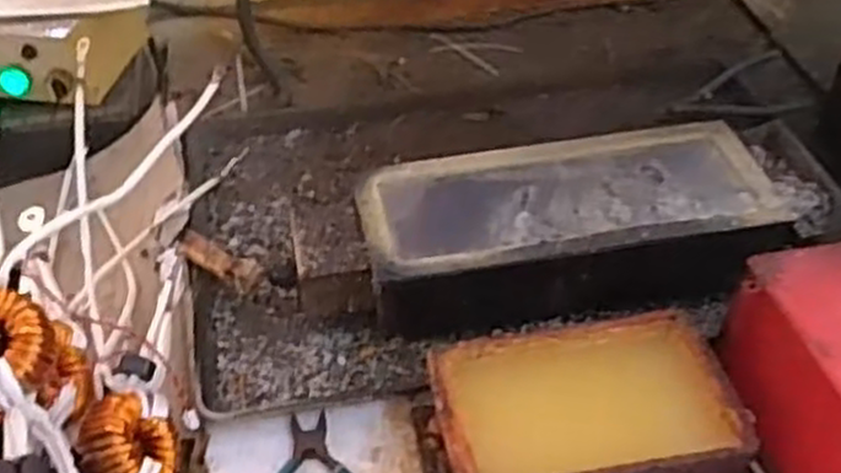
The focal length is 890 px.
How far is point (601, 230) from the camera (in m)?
0.725
